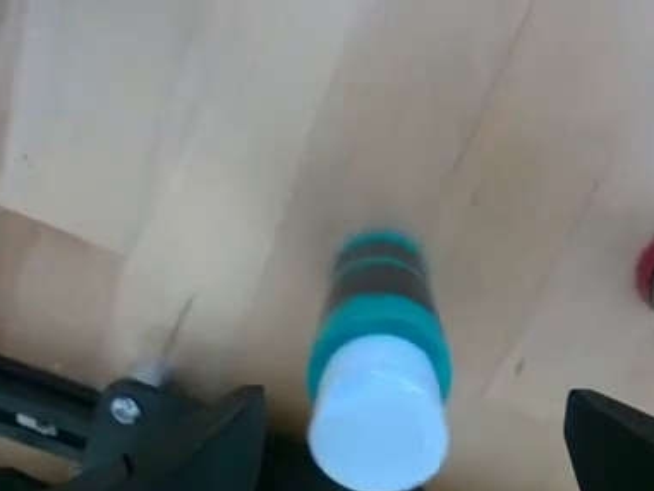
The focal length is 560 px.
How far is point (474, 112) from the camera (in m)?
0.177
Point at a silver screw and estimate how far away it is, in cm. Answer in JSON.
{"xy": [126, 412], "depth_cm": 19.1}
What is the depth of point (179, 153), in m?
0.183
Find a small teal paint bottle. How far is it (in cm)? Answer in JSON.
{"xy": [381, 361], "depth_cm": 10.9}
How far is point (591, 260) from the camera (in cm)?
19.5
